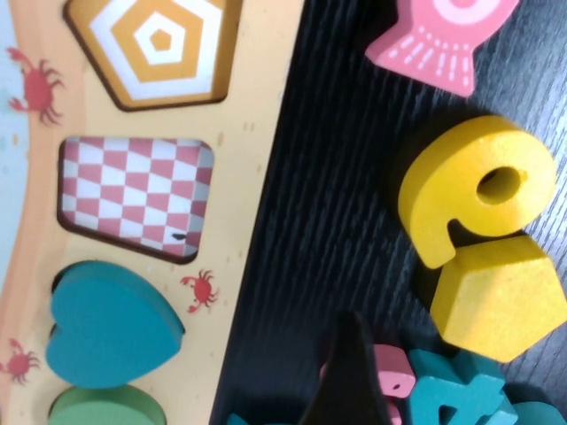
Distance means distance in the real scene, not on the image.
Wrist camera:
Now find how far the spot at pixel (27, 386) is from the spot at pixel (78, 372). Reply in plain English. Straight-line distance, the spot at pixel (78, 372) to the spot at pixel (27, 386): 2.2 centimetres.
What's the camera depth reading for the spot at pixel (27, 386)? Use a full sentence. The spot at pixel (27, 386) appears at a camera distance of 15.2 centimetres.
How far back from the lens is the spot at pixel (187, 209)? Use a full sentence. The camera sees the spot at pixel (187, 209) at a depth of 13.4 centimetres.
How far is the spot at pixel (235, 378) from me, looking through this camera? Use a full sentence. In camera coordinates, the spot at pixel (235, 378) has a depth of 16.2 centimetres.
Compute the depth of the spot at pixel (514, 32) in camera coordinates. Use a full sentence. The z-distance from the camera to the spot at pixel (514, 32) is 12.1 centimetres.
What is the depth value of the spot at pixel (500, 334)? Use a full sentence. The spot at pixel (500, 334) has a depth from the camera of 14.3 centimetres.
